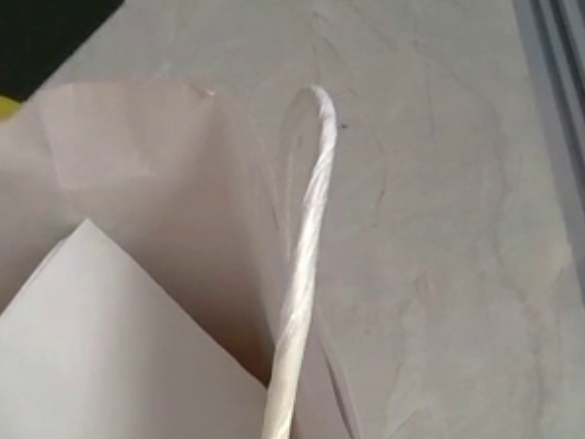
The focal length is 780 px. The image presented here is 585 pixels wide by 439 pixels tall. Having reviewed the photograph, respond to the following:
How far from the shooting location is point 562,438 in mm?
420

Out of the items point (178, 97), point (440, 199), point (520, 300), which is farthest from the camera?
point (440, 199)

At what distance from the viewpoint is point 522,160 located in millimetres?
537

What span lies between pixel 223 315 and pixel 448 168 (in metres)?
0.286

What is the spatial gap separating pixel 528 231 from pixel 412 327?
0.105 meters

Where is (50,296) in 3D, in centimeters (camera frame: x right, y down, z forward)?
(-8.1, 2.6, 25.5)

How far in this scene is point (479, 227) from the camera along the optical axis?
505 mm

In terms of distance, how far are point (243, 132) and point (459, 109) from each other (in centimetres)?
37.5

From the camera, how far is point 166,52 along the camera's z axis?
0.622 metres

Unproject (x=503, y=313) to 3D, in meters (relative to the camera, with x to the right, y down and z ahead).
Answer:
(0.125, 0.056, 0.466)

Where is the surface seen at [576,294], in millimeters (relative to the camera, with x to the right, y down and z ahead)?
(171, 45, 472)

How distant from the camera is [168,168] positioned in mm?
247

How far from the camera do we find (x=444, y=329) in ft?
1.516

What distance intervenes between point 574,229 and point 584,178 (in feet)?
0.153

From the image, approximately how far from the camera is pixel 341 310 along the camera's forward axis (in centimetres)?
47.4

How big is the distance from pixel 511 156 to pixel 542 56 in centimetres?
11.5

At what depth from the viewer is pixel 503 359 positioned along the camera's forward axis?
45.0 centimetres

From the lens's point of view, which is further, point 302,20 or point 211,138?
point 302,20

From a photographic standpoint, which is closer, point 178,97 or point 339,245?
point 178,97

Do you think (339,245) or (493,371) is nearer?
(493,371)

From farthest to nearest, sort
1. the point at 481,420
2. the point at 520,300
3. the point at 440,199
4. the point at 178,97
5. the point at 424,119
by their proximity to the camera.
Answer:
the point at 424,119 → the point at 440,199 → the point at 520,300 → the point at 481,420 → the point at 178,97

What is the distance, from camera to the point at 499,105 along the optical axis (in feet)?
1.869

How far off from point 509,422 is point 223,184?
0.260m
